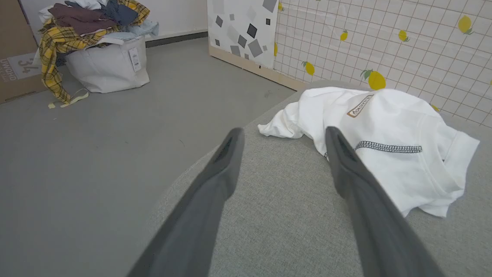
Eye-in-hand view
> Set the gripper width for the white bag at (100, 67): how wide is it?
0.227 m.
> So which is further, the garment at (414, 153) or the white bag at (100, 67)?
The white bag.
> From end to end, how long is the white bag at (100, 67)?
0.350 m.
